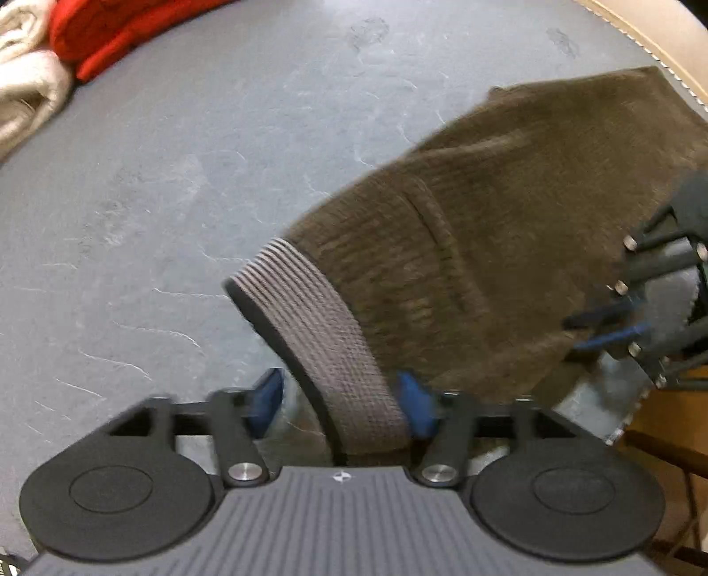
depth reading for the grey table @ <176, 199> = 261 mm
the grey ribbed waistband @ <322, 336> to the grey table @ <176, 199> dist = 211 mm
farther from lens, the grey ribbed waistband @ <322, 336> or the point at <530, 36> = the point at <530, 36>
